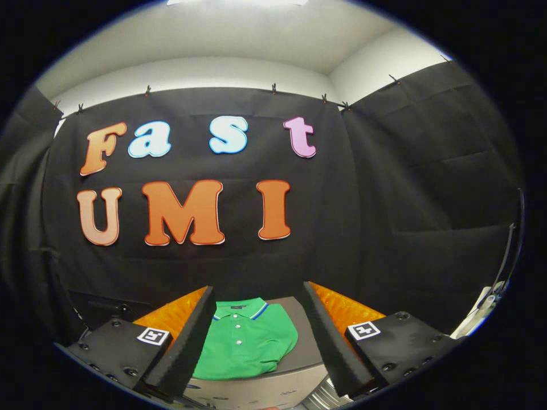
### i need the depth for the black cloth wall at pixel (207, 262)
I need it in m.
0.798

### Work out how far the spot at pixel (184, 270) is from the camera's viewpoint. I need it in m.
0.761

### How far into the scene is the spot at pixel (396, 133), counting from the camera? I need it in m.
0.836

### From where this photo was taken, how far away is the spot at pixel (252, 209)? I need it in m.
0.889

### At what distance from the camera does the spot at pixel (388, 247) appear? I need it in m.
0.893

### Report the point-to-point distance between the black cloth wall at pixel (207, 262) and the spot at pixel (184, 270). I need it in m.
0.124

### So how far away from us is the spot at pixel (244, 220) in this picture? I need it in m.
0.873

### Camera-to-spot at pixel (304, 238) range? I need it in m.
0.958

